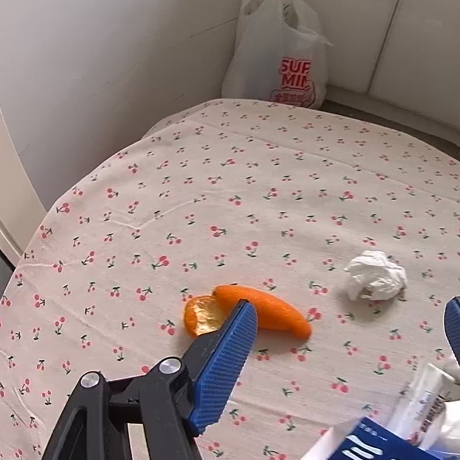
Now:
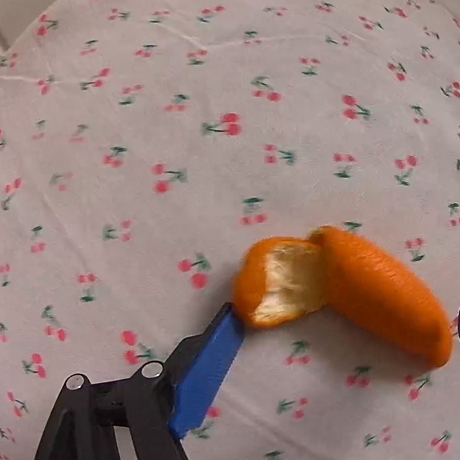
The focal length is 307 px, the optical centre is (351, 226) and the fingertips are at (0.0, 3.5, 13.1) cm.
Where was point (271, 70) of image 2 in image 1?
[173, 228]
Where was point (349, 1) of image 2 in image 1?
[200, 169]
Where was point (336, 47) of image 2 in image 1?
[200, 202]
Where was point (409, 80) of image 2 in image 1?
[243, 202]
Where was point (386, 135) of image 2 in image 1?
[237, 237]
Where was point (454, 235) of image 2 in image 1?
[292, 270]
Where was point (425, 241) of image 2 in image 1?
[274, 278]
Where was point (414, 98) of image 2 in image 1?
[248, 211]
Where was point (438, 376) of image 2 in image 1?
[313, 344]
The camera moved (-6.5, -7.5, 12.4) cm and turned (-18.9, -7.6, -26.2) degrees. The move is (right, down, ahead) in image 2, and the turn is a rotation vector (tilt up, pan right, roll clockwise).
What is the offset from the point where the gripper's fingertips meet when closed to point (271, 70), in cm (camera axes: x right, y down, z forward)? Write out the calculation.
In image 1: (173, 228)
Lens distortion: too large to triangulate
Depth ≈ 14.0 cm
Right of the camera ≈ -4.1 cm
Down from the camera ≈ -8.0 cm
Offset = (right, down, depth) − fingertips = (-4.1, -8.0, 14.0) − (0.0, 3.5, 13.1) = (-4.1, -11.5, 0.9) cm
Would the fingertips close on that exact spot? no
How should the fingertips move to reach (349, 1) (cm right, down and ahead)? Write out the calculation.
In image 1: (200, 169)
Lens distortion: too large to triangulate
Depth ≈ 17.0 cm
Right of the camera ≈ -0.1 cm
Down from the camera ≈ -15.5 cm
Offset = (right, down, depth) − fingertips = (-0.1, -15.5, 17.0) − (0.0, 3.5, 13.1) = (-0.1, -19.0, 3.9) cm
Would the fingertips close on that exact spot? no
